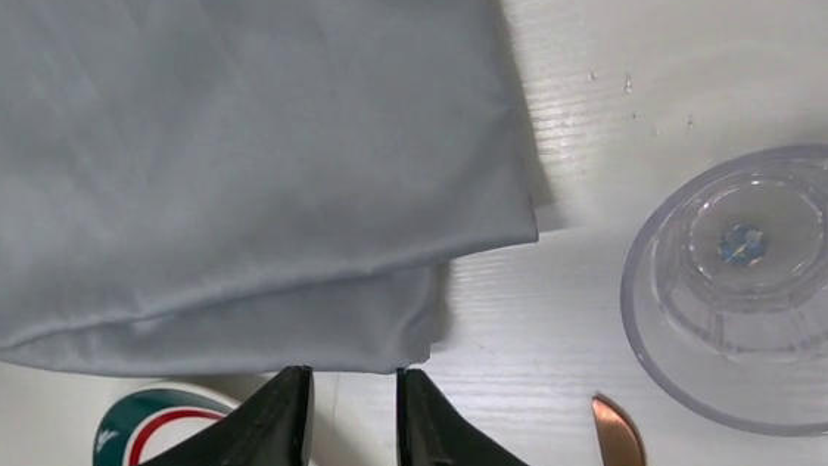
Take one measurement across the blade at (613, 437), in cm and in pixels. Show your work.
Real span ≈ 1.5 cm
Endpoints: (598, 441), (638, 433)
Span in the image = sqrt((638 - 598)^2 + (441 - 433)^2) = 41 px
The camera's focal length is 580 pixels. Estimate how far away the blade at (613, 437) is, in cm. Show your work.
Distance from the camera = focal length * real span / span in the image = 580 * 1.5 / 41 = 21.2 cm
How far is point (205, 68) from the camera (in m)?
0.243
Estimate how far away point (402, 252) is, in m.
0.222
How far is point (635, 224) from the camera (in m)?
0.194
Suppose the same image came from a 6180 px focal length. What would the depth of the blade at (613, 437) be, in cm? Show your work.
Distance from the camera = focal length * real span / span in the image = 6180 * 1.5 / 41 = 226.1 cm
